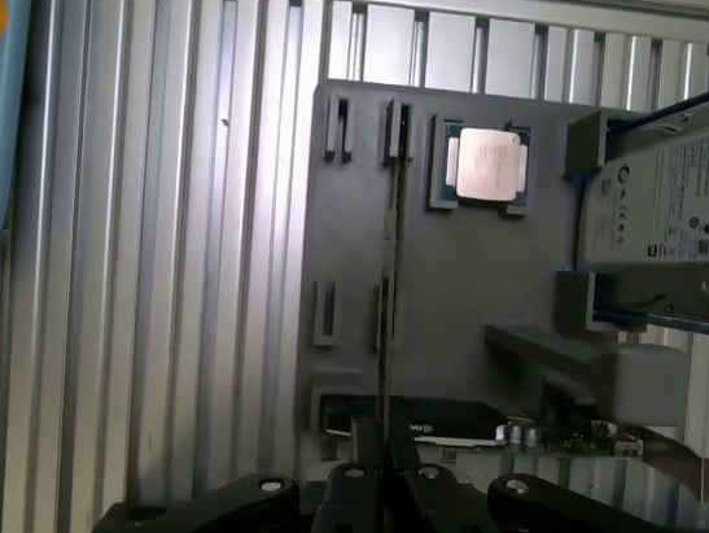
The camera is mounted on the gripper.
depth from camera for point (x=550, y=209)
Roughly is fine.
Roughly 32 cm.
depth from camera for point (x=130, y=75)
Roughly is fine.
Roughly 31 cm.
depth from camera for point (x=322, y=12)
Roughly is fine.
Roughly 32 cm.
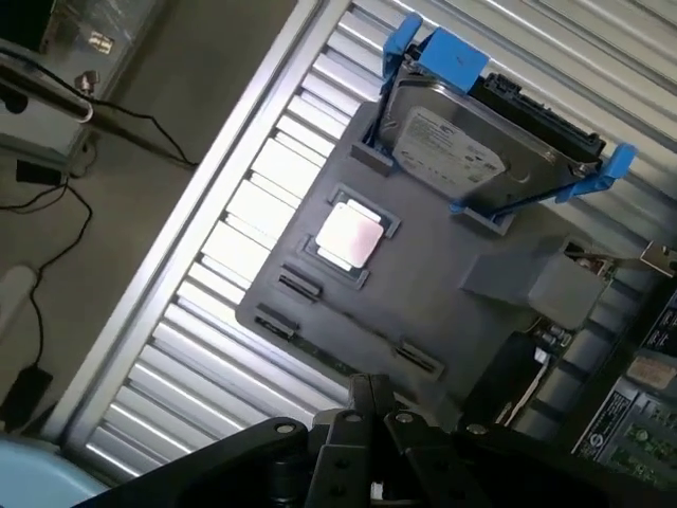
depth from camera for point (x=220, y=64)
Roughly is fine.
Roughly 118 cm.
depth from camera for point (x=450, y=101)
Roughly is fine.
Roughly 19 cm.
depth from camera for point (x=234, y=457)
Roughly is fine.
Roughly 9 cm.
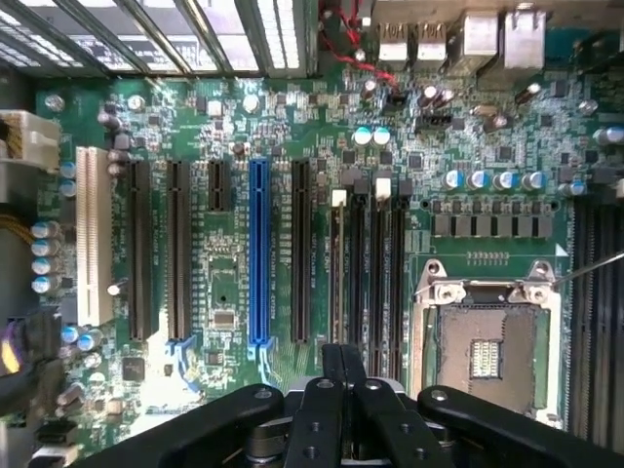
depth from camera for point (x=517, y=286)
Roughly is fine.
Roughly 19 cm.
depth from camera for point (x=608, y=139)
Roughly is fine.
Roughly 19 cm.
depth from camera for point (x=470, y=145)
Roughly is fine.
Roughly 19 cm.
